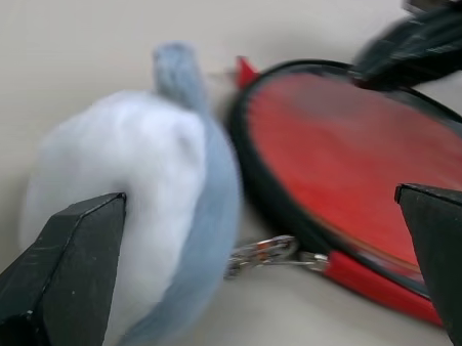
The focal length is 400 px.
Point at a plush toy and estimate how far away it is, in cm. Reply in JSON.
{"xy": [156, 146], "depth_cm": 10.2}
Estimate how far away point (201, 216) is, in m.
0.116
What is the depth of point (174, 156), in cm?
10.3
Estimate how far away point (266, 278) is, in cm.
17.7
